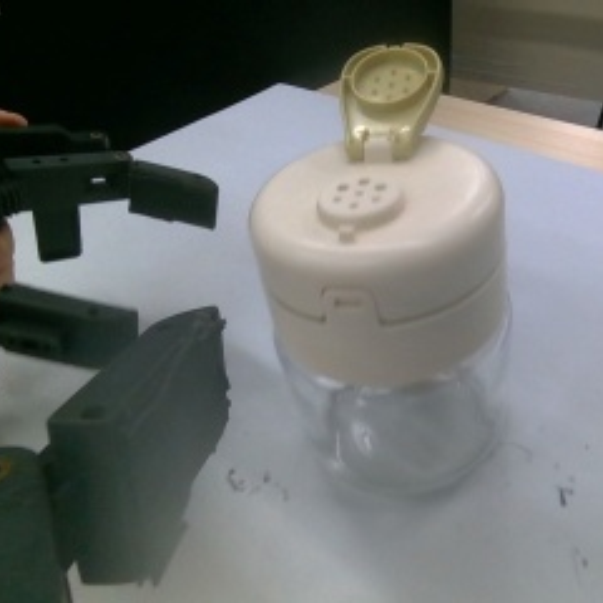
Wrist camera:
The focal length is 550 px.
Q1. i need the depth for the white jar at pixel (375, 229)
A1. That's 14.8 cm.

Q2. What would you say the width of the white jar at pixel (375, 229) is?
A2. 7.4 cm or so.

